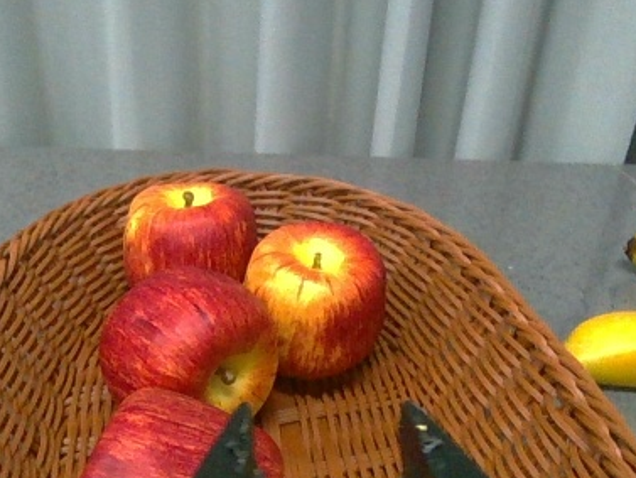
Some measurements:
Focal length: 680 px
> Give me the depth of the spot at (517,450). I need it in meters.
0.258 m
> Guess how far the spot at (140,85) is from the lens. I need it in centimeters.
59.5 cm
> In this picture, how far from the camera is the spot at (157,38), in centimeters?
58.8 cm
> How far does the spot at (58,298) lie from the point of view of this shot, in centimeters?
32.4 cm
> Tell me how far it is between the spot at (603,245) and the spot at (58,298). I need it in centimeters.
37.9 cm
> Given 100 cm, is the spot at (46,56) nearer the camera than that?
Yes
